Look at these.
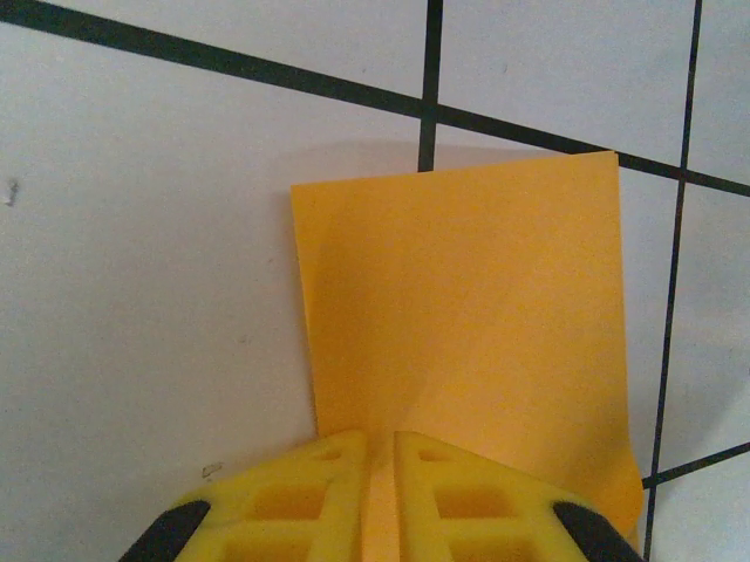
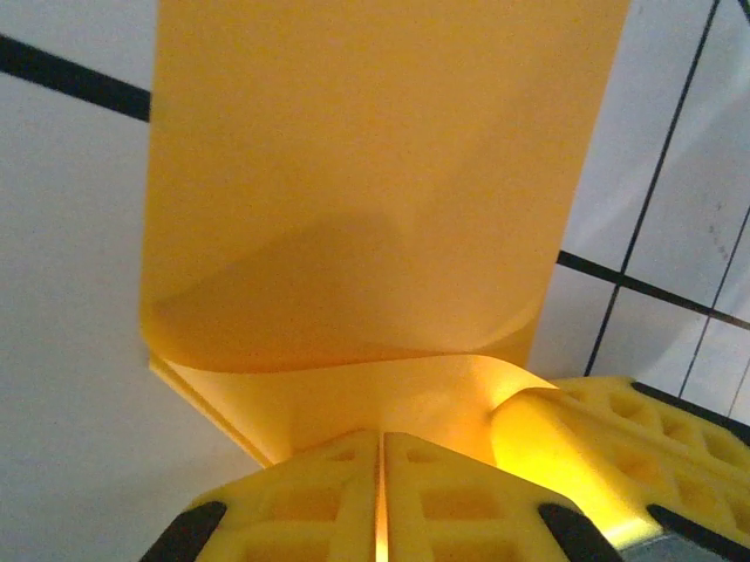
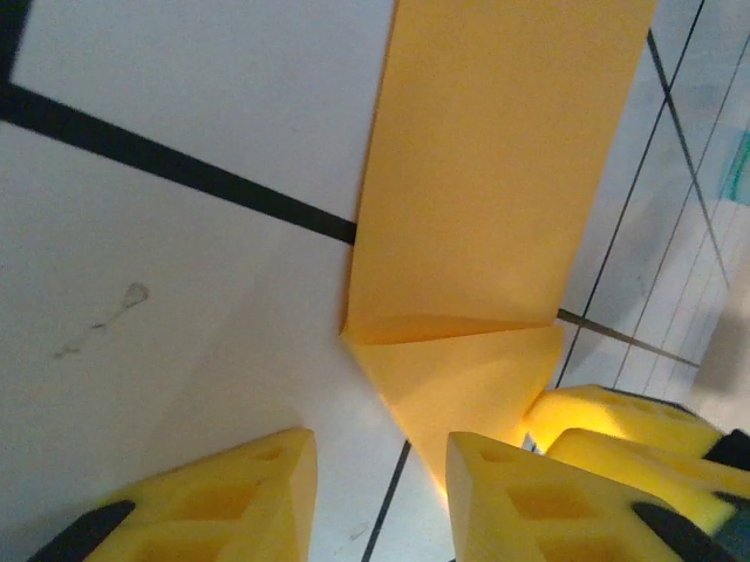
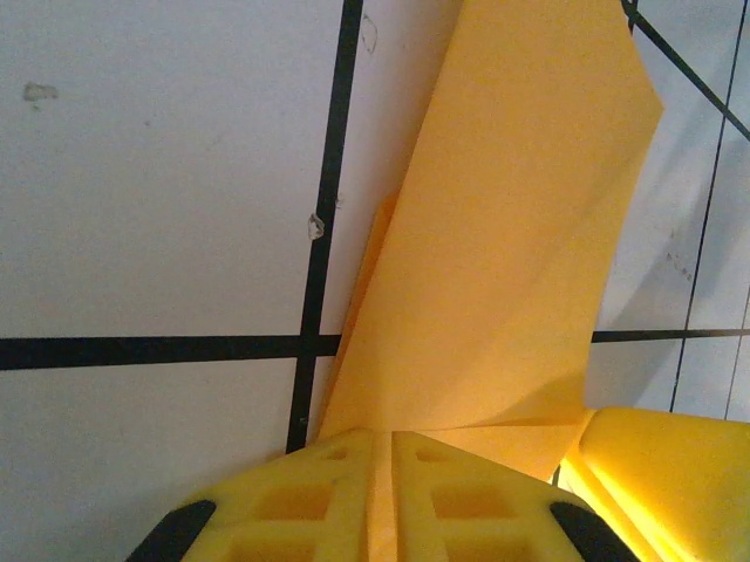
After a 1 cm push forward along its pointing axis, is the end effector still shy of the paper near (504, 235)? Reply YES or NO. YES
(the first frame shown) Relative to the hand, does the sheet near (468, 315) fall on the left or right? right
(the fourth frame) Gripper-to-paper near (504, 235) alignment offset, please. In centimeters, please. right 2.9 cm and up 3.4 cm
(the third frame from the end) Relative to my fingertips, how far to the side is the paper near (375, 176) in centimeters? left 0.1 cm
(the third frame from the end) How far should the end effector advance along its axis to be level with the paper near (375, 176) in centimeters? roughly 1.7 cm
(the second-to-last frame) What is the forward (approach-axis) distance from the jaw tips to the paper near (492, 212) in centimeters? roughly 4.6 cm
